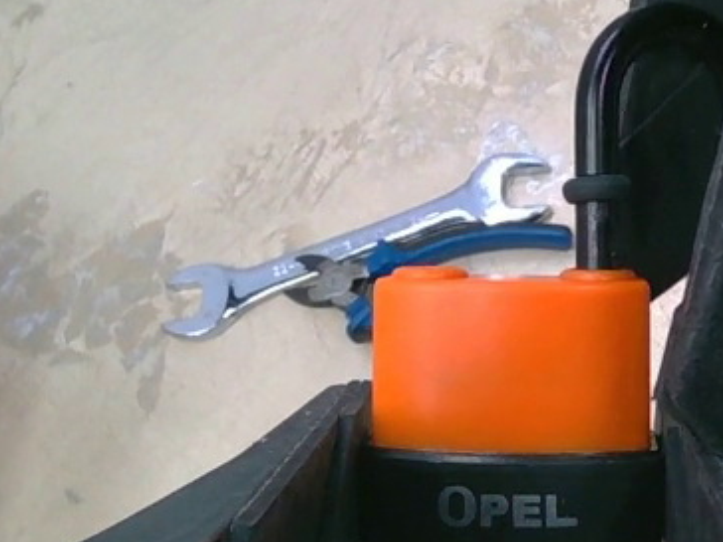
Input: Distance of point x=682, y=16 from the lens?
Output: 12.6 centimetres.
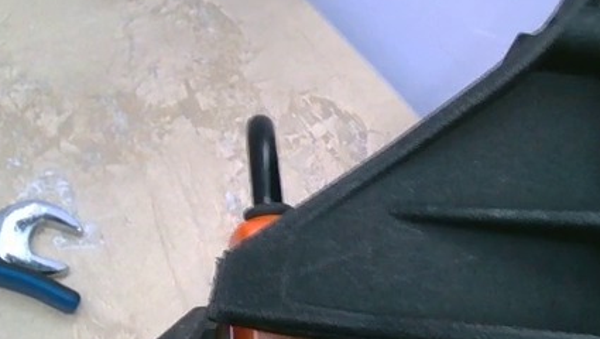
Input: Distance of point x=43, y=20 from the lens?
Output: 45.0 centimetres.
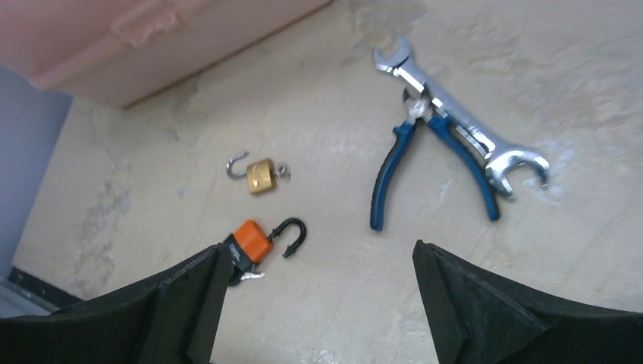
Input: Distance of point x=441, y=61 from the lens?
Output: 34.5 centimetres.
